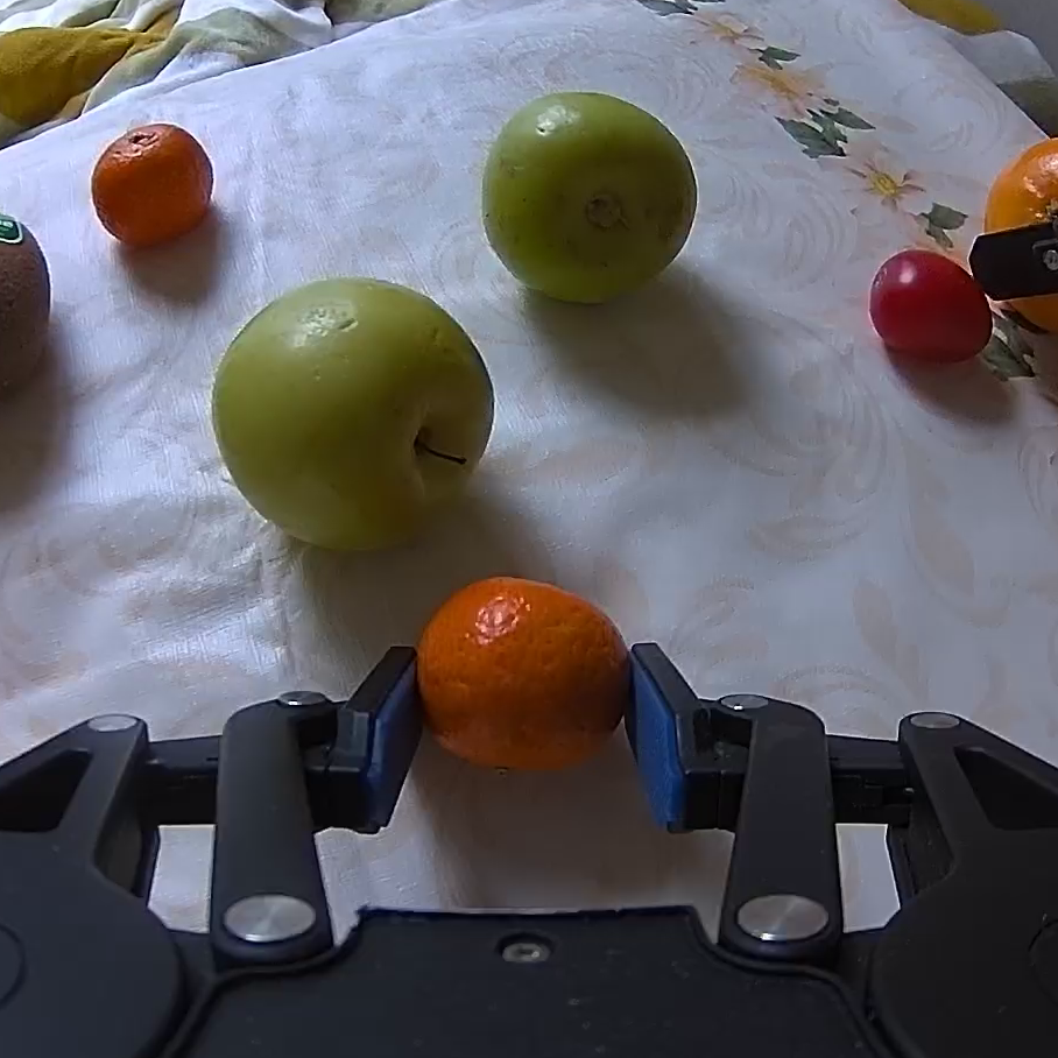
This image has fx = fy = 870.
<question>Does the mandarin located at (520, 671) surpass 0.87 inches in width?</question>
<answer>Yes</answer>
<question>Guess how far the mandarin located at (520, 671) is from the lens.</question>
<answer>13 centimetres</answer>
